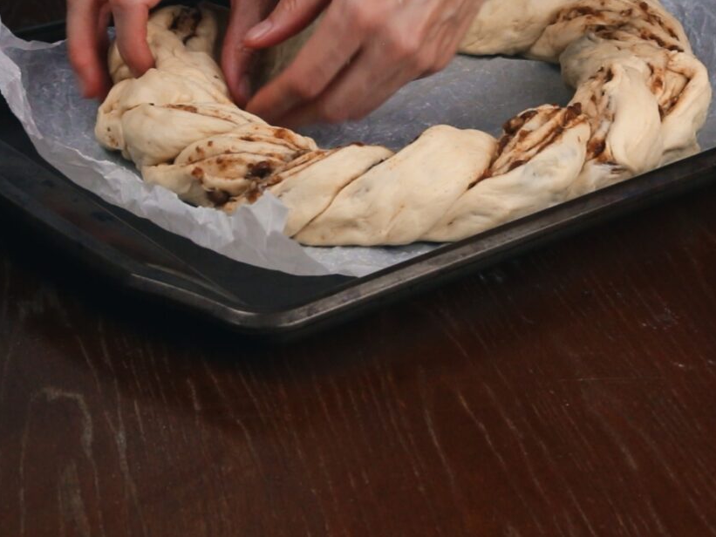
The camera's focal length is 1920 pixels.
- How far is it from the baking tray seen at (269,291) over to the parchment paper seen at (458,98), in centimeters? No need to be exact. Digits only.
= 24
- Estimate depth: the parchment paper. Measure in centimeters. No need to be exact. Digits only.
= 100
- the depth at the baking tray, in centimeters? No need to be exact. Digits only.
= 80
